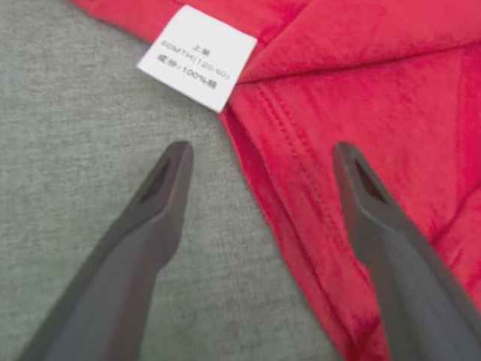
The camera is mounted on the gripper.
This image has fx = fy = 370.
Edge to edge, the label seen at (x=196, y=57) spans 1.0 inches.
Looking through the camera, the garment seen at (x=434, y=55) is about 5.3 inches away.
